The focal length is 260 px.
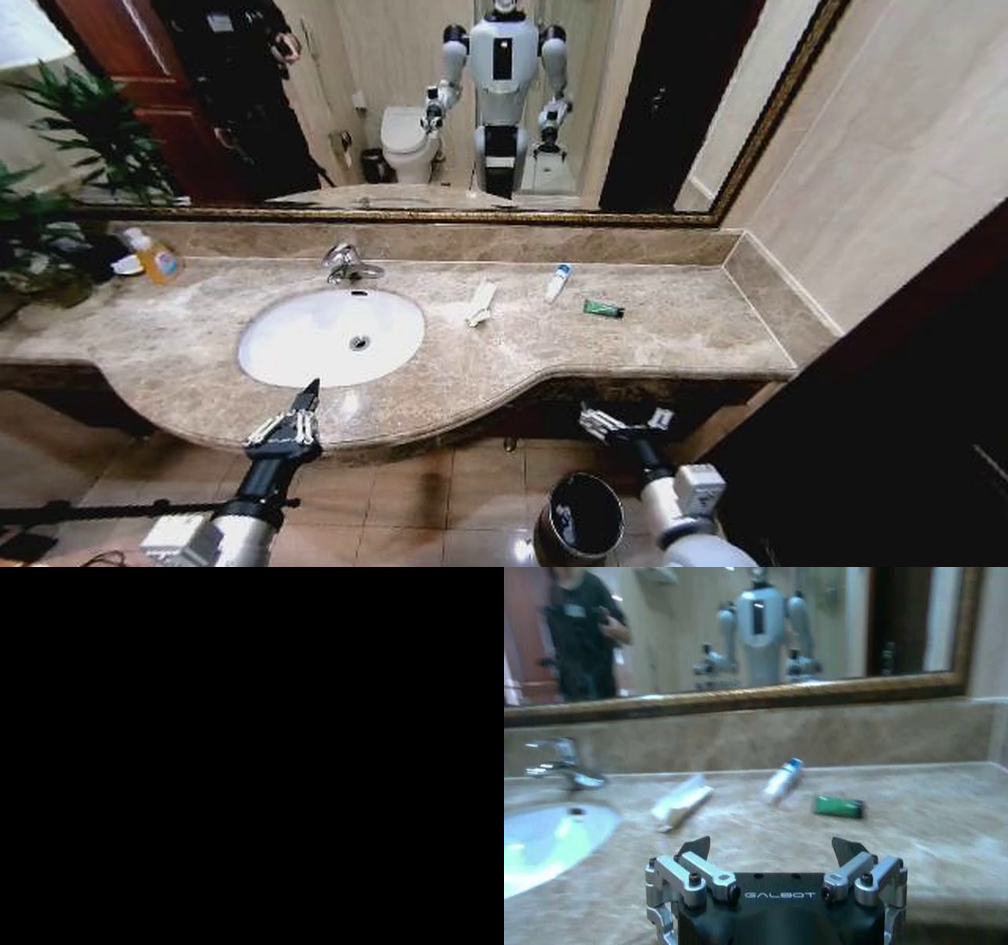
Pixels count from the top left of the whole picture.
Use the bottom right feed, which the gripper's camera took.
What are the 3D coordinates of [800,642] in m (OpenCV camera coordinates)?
(0.240, -0.496, 1.456)

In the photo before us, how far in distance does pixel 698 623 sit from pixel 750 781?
2502 millimetres

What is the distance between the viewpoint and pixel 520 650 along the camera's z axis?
192.4 cm

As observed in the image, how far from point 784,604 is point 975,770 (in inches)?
43.84

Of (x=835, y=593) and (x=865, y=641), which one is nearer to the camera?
(x=865, y=641)

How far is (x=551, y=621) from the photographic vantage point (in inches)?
57.60

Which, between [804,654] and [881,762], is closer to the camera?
[881,762]

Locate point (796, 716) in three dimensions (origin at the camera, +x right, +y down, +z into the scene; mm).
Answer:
(102, -85, 686)

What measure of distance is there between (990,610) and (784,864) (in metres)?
0.62

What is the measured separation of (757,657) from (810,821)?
105.4 cm

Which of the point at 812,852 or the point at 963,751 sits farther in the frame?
the point at 963,751

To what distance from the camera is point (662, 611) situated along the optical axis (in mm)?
2762

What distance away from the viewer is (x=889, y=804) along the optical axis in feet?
1.73

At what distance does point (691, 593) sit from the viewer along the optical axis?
2.76m

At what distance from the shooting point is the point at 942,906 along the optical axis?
34.4cm

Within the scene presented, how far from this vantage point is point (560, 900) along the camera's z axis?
15.22 inches

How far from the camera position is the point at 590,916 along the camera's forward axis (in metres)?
0.36
